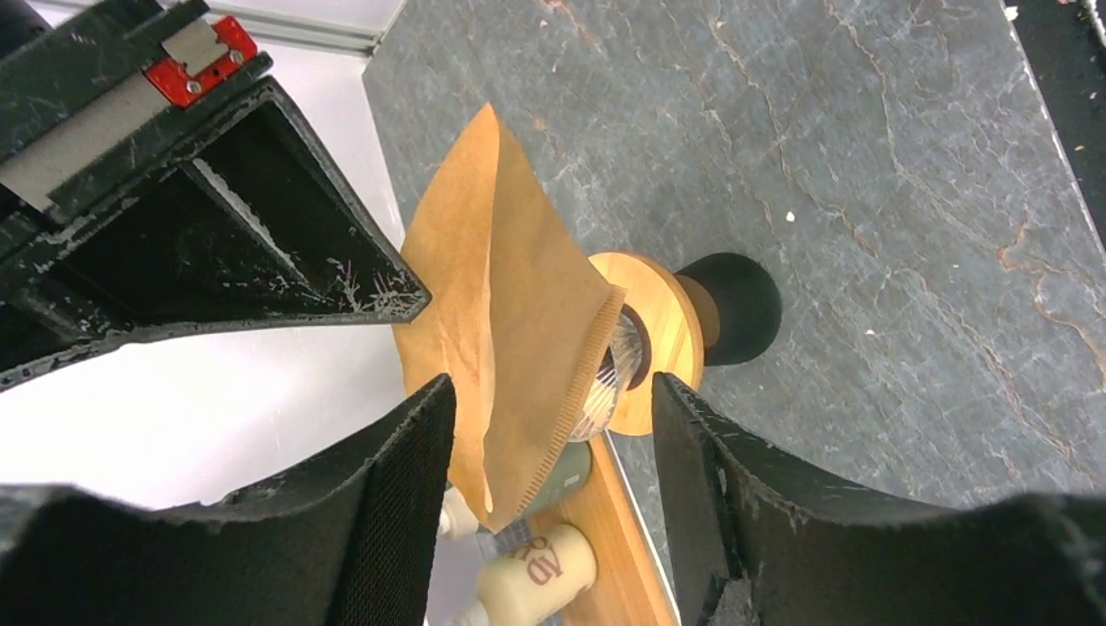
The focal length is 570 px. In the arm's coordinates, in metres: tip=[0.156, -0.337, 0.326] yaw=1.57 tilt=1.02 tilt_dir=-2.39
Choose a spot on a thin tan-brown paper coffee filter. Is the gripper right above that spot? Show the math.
Thin tan-brown paper coffee filter: pixel (513, 329)
Where the gripper would land: (928, 274)
Gap right in the picture ≈ -0.027 m
Gap up in the picture ≈ 0.009 m (measured parallel to the ground, though from here the point appears below the landing spot)
Picture right, in the arm's axes = (cos(yaw), sin(yaw)) = (cos(1.57), sin(1.57)) = (0.001, 1.000)
Picture up, in the arm's axes = (-sin(yaw), cos(yaw)) = (-1.000, 0.001)
Move = gap right × picture right + gap up × picture up = -0.027 × (0.001, 1.000) + 0.009 × (-1.000, 0.001) = (-0.009, -0.027) m
Goal = tip + move = (0.156, -0.337) + (-0.009, -0.027) = (0.147, -0.364) m
Length of the move = √((-0.009)² + (-0.027)²) = 0.028 m
Lined up (within 0.02 m)? 0.028 ≥ 0.02, so no
